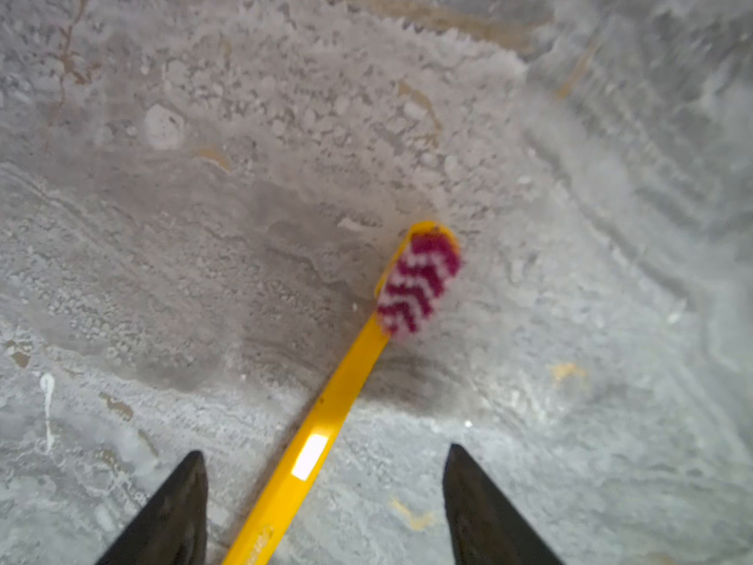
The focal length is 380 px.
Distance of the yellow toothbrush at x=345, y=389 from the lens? about 10.1 centimetres
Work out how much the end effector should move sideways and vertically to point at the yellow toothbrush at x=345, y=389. right 0.5 centimetres and up 1.1 centimetres
